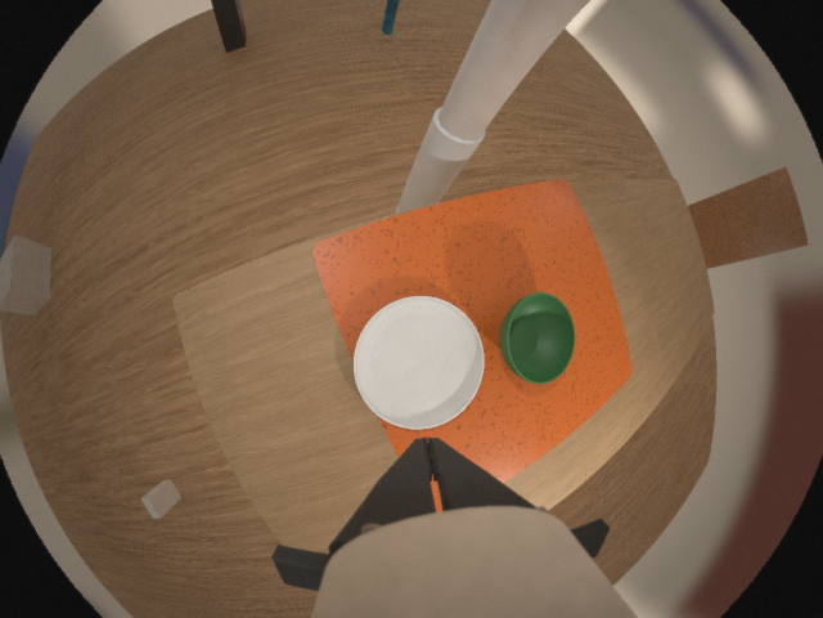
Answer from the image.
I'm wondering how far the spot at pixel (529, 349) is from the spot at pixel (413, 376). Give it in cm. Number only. 17.3
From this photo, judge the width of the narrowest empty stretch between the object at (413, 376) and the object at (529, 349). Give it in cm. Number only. 2.2
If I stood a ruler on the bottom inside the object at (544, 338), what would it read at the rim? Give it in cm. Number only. 4.8
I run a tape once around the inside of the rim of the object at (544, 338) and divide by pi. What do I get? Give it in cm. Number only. 11.2
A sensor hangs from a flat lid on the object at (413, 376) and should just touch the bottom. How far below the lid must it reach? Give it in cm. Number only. 1.1
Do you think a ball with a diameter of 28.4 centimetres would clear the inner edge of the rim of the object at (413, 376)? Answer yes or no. No
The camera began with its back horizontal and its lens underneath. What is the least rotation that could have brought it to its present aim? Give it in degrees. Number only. 13
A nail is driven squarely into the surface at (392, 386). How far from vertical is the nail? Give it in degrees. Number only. 0
